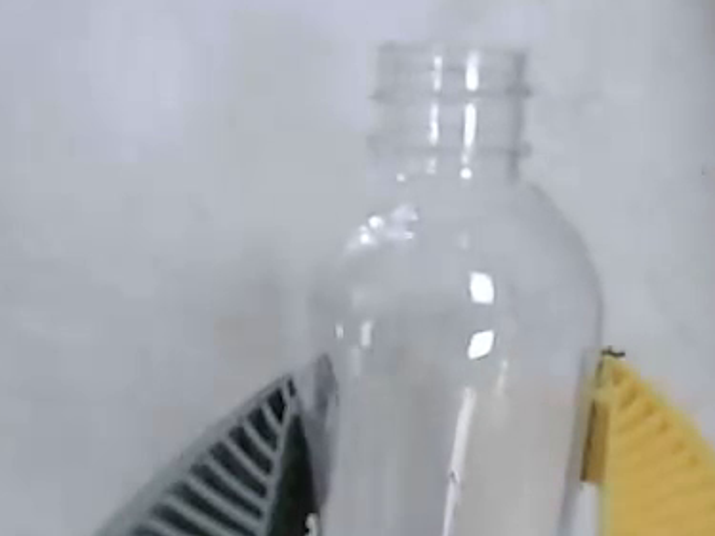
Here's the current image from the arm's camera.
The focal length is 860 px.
Please report the distance between the lens and point (90, 268). In mm, please.
=> 164
what depth is point (50, 485) at
In mm, please.
=> 164
depth from camera for point (685, 512)
In mm, please.
=> 109
camera distance: point (603, 454) less than point (18, 371)?
=> yes
Please compare point (582, 250) and point (2, 123) and say which is nearer to the camera.
=> point (582, 250)
